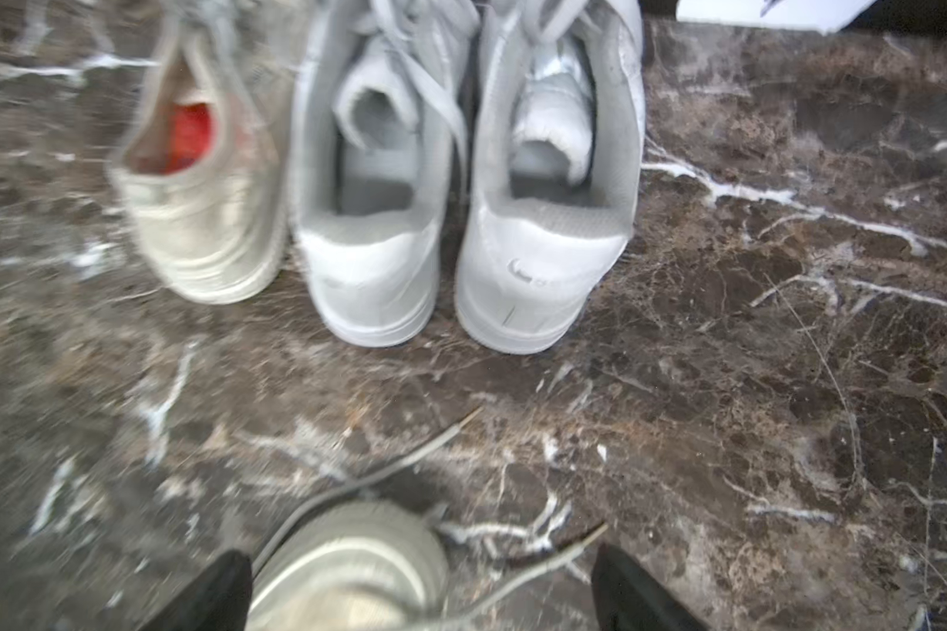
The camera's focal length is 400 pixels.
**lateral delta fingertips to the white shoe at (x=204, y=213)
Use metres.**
Left 0.113 m.

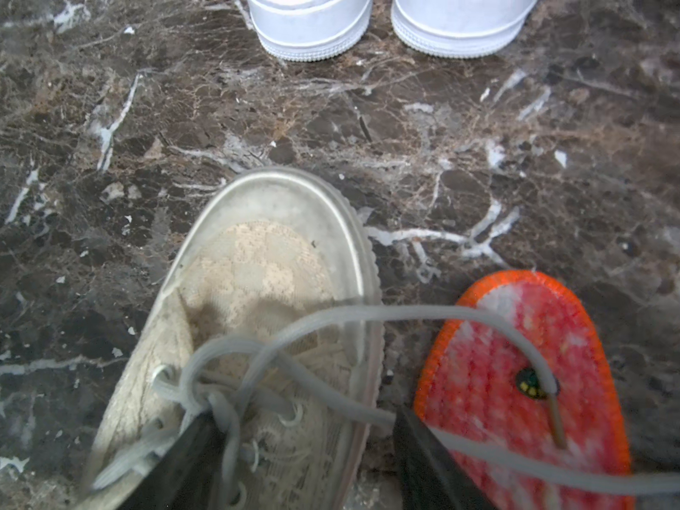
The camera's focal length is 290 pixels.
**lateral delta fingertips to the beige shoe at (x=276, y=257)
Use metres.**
Left 0.011 m.

